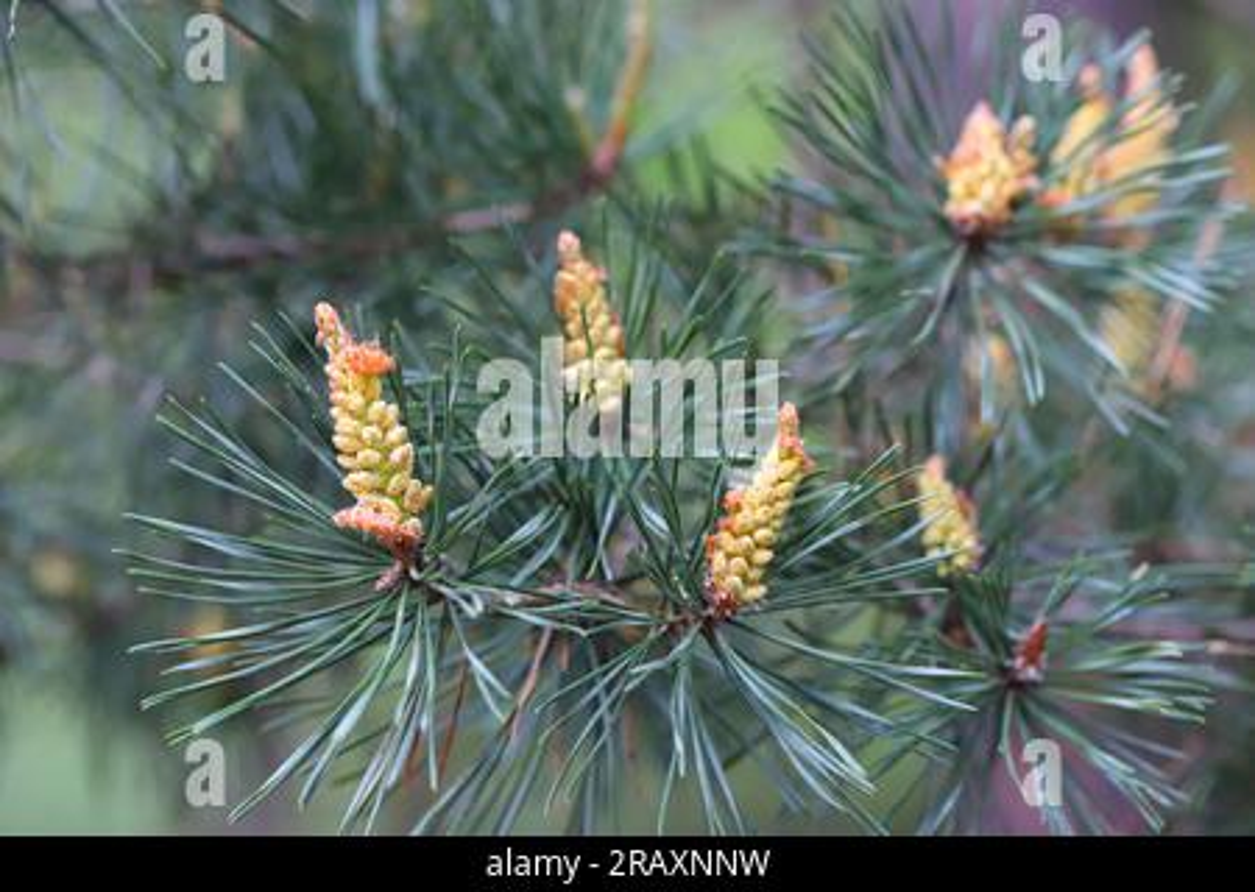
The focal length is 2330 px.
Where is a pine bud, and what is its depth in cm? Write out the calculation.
Pixel: (372, 441)
Opposite edges: (330, 305), (402, 558)
Size in the image = sqrt((402 - 330)^2 + (558 - 305)^2) = 263 px
Physical size: about 3.7 cm
Depth = focal length * physical size / size in the image = 2330 * 3.7 / 263 = 32.8 cm
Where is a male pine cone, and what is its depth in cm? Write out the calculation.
Pixel: (754, 522)
Opposite edges: (718, 611), (796, 411)
Size in the image = sqrt((796 - 718)^2 + (611 - 411)^2) = 215 px
Physical size: about 3.2 cm
Depth = focal length * physical size / size in the image = 2330 * 3.2 / 215 = 34.7 cm
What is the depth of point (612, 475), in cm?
36.2
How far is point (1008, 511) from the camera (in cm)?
41.3
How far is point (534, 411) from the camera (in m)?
0.371
